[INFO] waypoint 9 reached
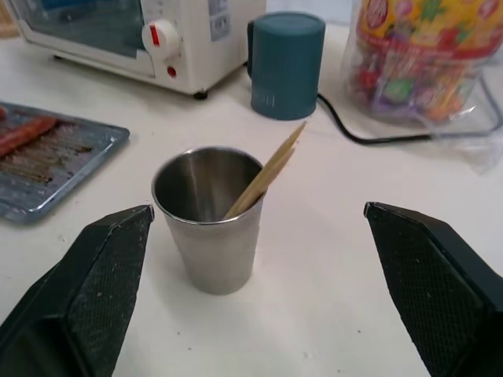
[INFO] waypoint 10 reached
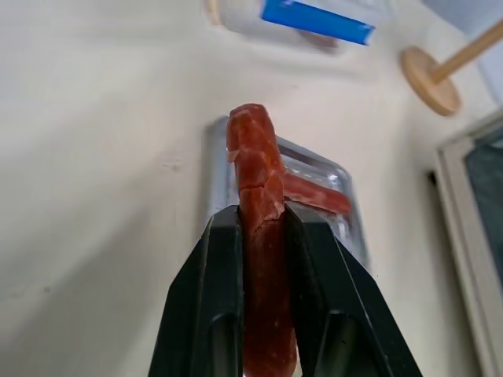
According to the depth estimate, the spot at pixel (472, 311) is 10.3 inches from the camera.
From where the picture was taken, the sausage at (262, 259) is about 3.1 inches away.
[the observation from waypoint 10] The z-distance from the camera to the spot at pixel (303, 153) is 10.5 inches.
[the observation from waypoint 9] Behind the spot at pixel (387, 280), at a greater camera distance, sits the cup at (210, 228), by 2.8 inches.
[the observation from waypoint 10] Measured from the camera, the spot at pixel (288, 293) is 3.0 inches away.
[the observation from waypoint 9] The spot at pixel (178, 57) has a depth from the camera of 13.9 inches.
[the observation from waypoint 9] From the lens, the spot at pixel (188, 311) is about 8.2 inches away.
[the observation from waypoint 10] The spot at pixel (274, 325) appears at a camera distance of 2.9 inches.
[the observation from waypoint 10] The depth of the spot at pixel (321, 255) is 2.6 inches.
